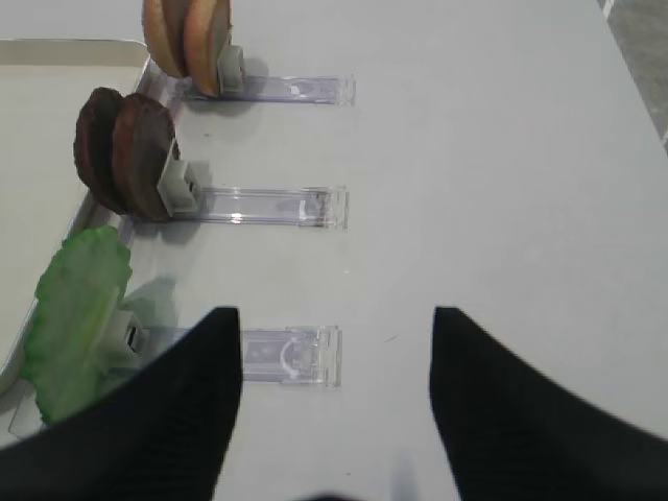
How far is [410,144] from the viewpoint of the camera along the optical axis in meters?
0.45

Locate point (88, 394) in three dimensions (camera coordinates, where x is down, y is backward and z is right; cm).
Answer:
(9.2, -29.6, -14.3)

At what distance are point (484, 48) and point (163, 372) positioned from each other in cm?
52.5

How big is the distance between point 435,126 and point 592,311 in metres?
0.20

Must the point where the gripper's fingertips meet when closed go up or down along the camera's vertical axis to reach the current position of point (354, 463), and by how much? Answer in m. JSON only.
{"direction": "down", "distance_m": 0.108}

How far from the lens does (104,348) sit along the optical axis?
0.30 meters

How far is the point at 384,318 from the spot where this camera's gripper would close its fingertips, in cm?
23.3

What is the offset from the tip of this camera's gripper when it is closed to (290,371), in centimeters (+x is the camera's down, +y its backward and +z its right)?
(6.3, -20.7, -3.0)

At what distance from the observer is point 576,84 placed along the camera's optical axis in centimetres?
49.2

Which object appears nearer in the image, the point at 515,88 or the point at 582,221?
the point at 582,221

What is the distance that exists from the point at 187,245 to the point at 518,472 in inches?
13.81

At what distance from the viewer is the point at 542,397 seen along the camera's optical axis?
0.260ft

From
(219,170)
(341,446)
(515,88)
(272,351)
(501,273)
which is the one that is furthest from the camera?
(515,88)

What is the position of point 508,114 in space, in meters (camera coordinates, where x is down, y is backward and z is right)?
(-0.110, -0.470, 0.158)

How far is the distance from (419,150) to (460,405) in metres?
0.36

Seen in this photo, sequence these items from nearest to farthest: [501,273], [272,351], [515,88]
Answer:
[272,351] < [501,273] < [515,88]

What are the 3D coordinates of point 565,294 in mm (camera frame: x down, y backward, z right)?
(43, -359, 160)

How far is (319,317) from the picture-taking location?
0.35 metres

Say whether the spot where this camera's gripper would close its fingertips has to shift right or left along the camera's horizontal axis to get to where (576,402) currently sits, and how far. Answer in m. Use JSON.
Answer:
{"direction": "right", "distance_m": 0.037}

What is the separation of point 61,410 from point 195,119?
28.8 cm

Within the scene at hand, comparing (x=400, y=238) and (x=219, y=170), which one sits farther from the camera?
(x=219, y=170)

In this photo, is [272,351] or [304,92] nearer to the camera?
[272,351]

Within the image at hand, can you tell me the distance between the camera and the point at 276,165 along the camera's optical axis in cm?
43.8

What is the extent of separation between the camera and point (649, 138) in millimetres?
447

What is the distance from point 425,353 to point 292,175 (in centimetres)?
18.6

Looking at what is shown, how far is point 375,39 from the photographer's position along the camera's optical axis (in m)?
0.54

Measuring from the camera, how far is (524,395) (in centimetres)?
8.0
